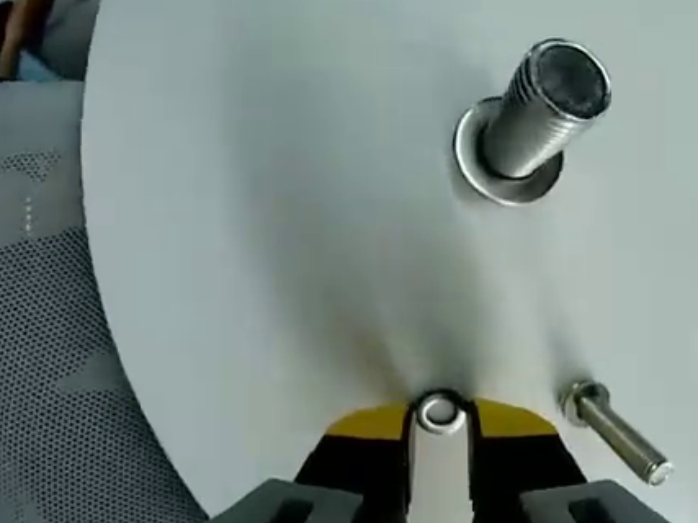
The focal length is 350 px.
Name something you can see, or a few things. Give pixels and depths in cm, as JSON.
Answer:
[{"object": "loose bolt", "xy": [613, 433], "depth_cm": 7.3}, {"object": "threaded stud", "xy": [541, 111], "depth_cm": 5.6}, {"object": "small silver washer", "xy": [442, 415], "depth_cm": 12.2}, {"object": "white table", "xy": [272, 183], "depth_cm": 13.2}]

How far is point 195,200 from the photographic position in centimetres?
14.1

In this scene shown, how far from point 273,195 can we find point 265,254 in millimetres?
23

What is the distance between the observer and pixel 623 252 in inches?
4.08

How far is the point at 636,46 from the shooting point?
0.311 ft

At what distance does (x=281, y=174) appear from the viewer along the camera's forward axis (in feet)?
0.431

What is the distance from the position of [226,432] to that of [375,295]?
0.099 meters

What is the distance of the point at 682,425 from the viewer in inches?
3.79

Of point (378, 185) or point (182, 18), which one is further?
point (182, 18)

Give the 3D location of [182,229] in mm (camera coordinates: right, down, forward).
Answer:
(-76, -13, 143)

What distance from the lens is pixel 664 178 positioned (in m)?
0.097

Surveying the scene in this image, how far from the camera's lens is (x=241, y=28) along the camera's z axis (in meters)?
0.136

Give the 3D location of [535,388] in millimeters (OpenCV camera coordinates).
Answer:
(70, 51, 113)

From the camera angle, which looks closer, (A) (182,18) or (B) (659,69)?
(B) (659,69)

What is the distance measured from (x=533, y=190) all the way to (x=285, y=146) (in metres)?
0.094

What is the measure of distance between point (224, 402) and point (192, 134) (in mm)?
120

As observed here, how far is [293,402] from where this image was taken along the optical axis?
0.134 m
